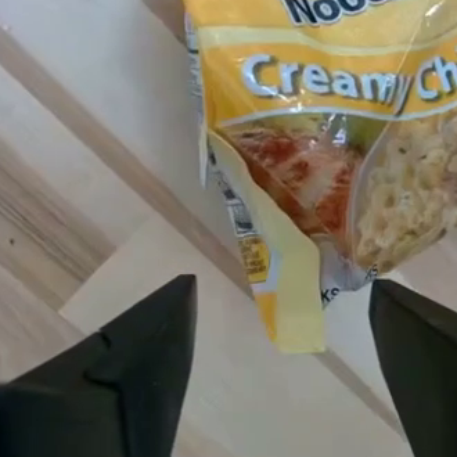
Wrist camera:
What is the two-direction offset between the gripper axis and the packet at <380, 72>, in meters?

0.021 meters to the right; 0.051 meters up

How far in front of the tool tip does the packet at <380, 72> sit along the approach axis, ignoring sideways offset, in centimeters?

1.4 centimeters

